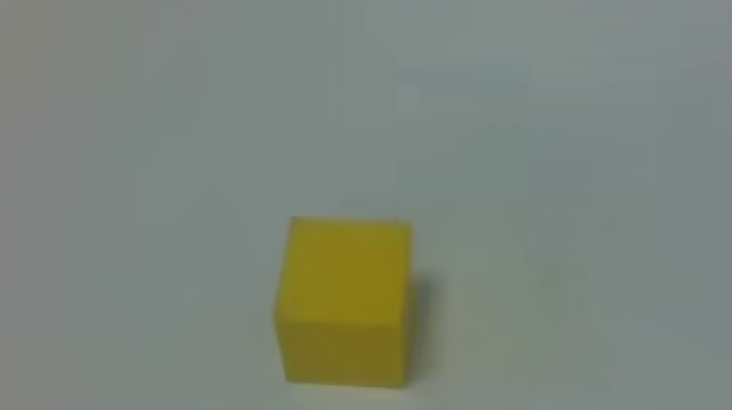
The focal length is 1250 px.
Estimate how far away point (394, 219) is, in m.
0.450
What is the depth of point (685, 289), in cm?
42.9
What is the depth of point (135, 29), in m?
0.515
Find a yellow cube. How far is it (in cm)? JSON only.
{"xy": [343, 295], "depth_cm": 38.4}
